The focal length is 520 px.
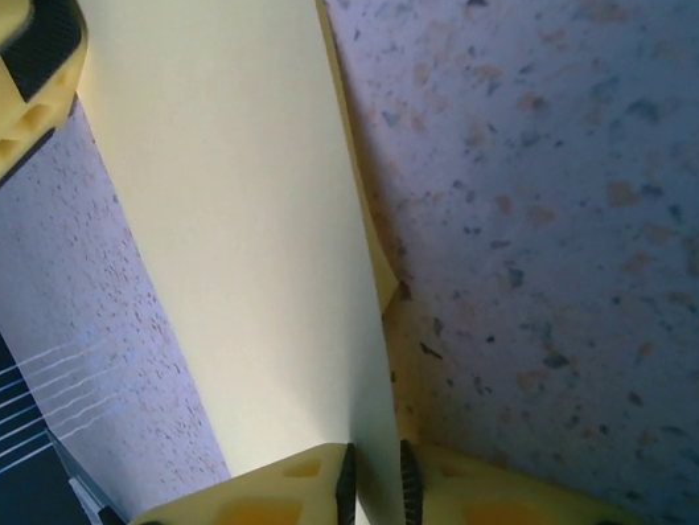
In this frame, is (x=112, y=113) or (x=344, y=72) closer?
(x=344, y=72)

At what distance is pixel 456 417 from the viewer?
3.19 inches

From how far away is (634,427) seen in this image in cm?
5.9

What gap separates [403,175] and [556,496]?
0.048 m

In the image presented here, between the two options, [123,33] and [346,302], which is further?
[123,33]

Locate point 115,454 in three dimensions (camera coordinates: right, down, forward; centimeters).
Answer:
(-15.1, 12.4, 33.5)

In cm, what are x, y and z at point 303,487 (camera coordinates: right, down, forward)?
(-0.6, 3.1, 7.1)

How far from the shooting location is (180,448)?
8.37 inches

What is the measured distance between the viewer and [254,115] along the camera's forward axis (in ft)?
0.290

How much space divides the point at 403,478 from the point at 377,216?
43 mm

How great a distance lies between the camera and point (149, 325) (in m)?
0.178

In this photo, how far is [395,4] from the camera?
0.202 feet

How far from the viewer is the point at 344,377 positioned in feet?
0.312

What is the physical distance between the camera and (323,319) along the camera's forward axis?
94 mm

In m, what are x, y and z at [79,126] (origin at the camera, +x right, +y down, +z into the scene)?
(-0.078, -0.039, 0.153)

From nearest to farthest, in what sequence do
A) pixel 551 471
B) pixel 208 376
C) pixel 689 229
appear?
1. pixel 689 229
2. pixel 551 471
3. pixel 208 376

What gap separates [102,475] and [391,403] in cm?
43.1

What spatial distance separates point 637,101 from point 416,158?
2.8 cm

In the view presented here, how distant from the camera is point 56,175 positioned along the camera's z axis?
19.0 centimetres

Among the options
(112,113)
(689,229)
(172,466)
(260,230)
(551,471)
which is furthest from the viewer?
(172,466)

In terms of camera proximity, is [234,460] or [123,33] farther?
[234,460]

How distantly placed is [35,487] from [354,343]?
0.727 m

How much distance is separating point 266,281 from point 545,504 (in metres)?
0.064
